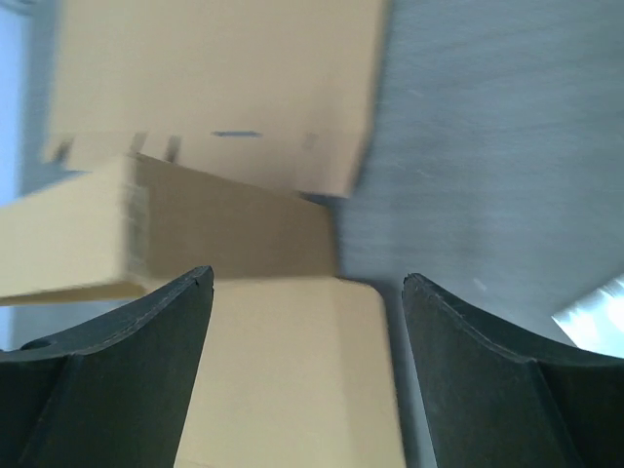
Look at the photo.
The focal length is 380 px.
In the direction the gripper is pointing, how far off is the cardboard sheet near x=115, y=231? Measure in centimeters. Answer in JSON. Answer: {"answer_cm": 3.1}
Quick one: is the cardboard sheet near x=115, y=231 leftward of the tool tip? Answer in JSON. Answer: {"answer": true}
